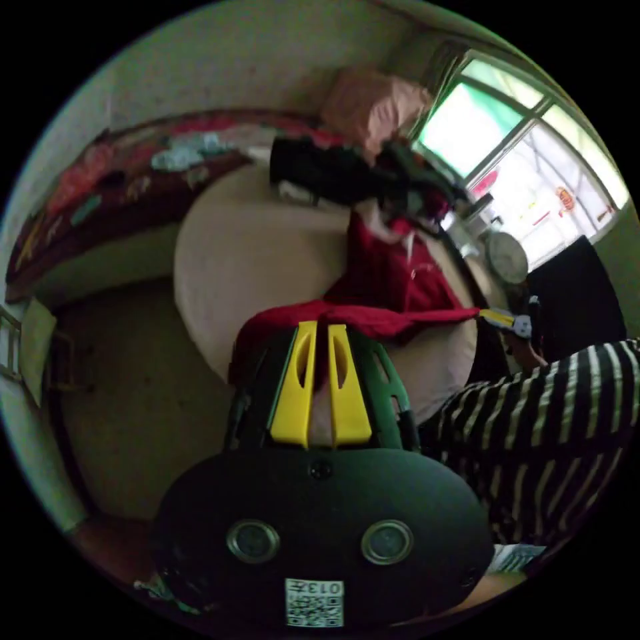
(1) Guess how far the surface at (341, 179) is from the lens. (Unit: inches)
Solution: roughly 21.4 in
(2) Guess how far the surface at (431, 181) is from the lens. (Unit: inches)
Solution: roughly 20.3 in
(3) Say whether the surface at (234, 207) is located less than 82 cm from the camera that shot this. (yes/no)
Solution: yes
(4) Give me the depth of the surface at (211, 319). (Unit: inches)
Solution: roughly 12.4 in
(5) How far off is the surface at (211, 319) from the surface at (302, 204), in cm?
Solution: roughly 44.5 cm
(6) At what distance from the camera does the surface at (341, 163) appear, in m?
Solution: roughly 0.545 m
